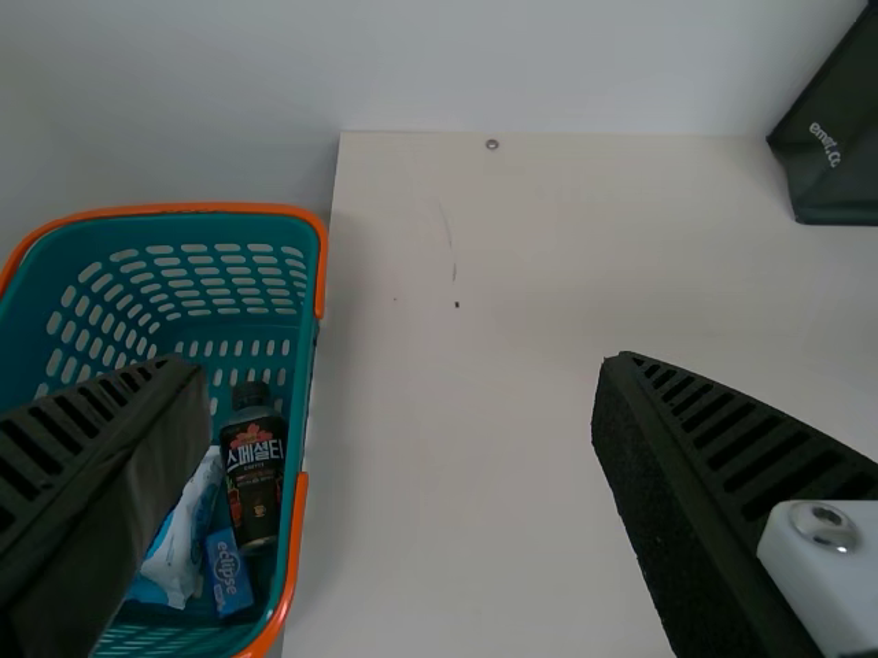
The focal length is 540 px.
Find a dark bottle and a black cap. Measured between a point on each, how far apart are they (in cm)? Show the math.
Dark bottle: at (254, 432), depth ≈ 52.0 cm
Black cap: at (248, 394), depth ≈ 55.6 cm
Offset across the image ≈ 3.7 cm
Depth offset = 55.6 − 52.0 = 3.6 cm
Total distance = √(offset across the image² + depth offset²) = √(3.7² + 3.6²) = 5.2 cm
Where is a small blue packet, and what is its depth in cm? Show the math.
Pixel: (227, 569)
Edge pixels: (216, 532), (237, 610)
Span in pixels = √((237 − 216)² + (610 − 532)²) = 81 px
Physical span ≈ 7.3 cm
Distance from the camera = focal length × physical span ÷ span in pixels = 540 × 7.3 ÷ 81 = 48.7 cm
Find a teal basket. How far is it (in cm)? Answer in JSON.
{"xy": [214, 284], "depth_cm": 58.6}
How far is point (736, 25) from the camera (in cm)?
49.8
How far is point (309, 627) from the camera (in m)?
0.382
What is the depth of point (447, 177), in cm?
57.4
